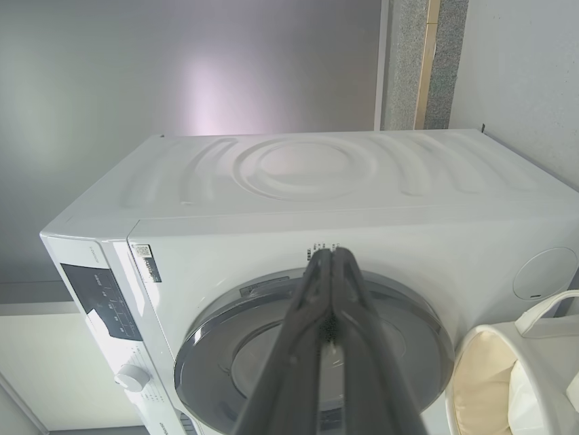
(1) What is the Euclidean distance between the spot at (183, 115) and the spot at (194, 49)?
(A) 23.0 cm
(B) 13.2 cm
Solution: (A) 23.0 cm
(2) What is the Euclidean distance between the spot at (326, 217) and the spot at (507, 283)?
(A) 30.8 cm
(B) 274.1 cm
(C) 132.3 cm
(D) 63.8 cm
Solution: (A) 30.8 cm
(3) What is the Euclidean distance between the spot at (229, 322) and the spot at (288, 263)?
(A) 17.3 cm
(B) 8.7 cm
(C) 12.3 cm
(D) 6.2 cm
Solution: (C) 12.3 cm
(4) Estimate how far from the lens the spot at (229, 322) is.
(A) 50.3 cm
(B) 23.0 cm
Solution: (A) 50.3 cm
(5) Of the spot at (183, 115) and the spot at (326, 217), which one is farther from the camera?
(A) the spot at (326, 217)
(B) the spot at (183, 115)
Solution: (B) the spot at (183, 115)
(6) What's the camera depth reading for the spot at (288, 263)?
(A) 6.9 cm
(B) 13.2 cm
(C) 25.2 cm
(D) 48.0 cm
Solution: (D) 48.0 cm
(7) What distance separates the spot at (276, 304) from the camera?
(A) 76.2 cm
(B) 47.1 cm
Solution: (B) 47.1 cm
